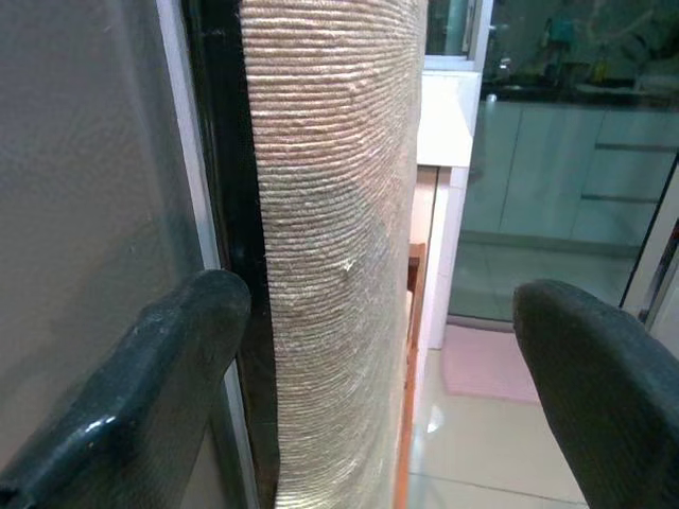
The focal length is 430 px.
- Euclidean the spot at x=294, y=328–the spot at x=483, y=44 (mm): 1100
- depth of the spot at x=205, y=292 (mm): 87
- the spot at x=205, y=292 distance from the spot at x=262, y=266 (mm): 17
